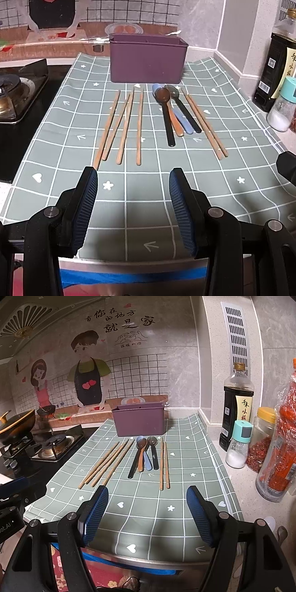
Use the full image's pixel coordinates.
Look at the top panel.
**Tell me how far it is between the purple utensil box at 148,63 and the green checked mat at 131,193. In cm, please.**
32.3 cm

**Hey, how wide's the purple utensil box at 148,63? In cm, please.**
18.3 cm

**For the green checked mat at 131,193 and the purple utensil box at 148,63, which is farther from the camera?**
The purple utensil box

